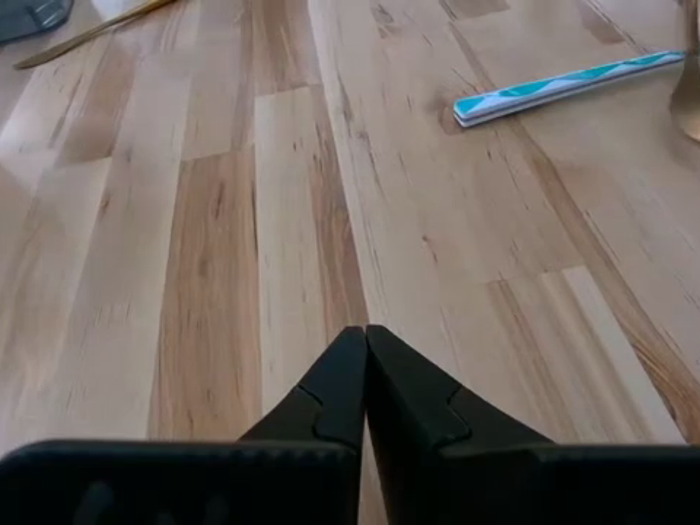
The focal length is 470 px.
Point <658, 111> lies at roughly 9.3 in from the camera.
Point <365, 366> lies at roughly 3.3 in from the camera.
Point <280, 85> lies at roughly 11.7 in from the camera.
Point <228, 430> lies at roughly 6.5 in from the camera.
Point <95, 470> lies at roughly 1.3 in from the camera.
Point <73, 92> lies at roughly 13.0 in from the camera.
